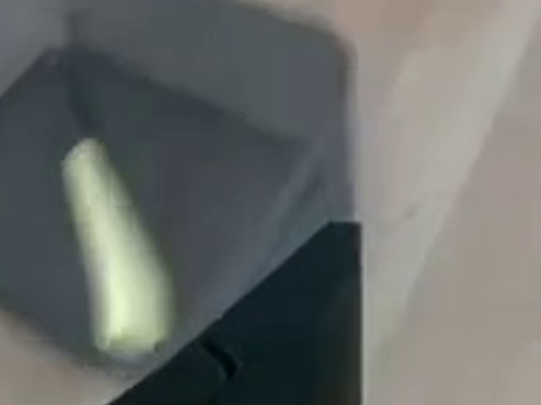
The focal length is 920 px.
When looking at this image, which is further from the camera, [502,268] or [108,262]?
[502,268]

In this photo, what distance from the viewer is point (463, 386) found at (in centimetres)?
32.9

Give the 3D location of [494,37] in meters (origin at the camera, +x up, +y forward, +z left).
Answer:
(0.074, 0.399, -0.101)

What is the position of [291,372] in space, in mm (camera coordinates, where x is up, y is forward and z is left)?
(-13, 71, -2)

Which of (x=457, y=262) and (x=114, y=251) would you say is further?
(x=457, y=262)

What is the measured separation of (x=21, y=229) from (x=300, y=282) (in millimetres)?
330

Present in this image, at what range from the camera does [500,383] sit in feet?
1.070

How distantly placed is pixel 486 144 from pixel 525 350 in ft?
0.291

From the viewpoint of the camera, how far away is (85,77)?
1.428ft

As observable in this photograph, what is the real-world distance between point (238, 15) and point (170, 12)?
0.142ft

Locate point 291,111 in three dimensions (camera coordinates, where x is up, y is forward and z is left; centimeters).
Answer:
(3.8, 37.8, -0.9)

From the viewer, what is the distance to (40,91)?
43.6 cm

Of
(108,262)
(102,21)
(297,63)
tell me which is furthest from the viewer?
(102,21)

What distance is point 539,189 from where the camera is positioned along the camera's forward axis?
358 millimetres

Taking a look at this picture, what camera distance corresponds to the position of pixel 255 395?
67mm

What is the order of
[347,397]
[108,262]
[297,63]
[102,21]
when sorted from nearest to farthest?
[347,397]
[108,262]
[297,63]
[102,21]

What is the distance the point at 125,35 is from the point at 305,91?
0.337 ft

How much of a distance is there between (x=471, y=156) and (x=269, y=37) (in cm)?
9.9

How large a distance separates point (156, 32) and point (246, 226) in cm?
9.3

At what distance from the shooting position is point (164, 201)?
1.288 feet

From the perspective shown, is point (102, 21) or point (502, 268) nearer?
point (502, 268)

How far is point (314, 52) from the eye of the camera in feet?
1.085

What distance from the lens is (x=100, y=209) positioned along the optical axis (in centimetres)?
31.3
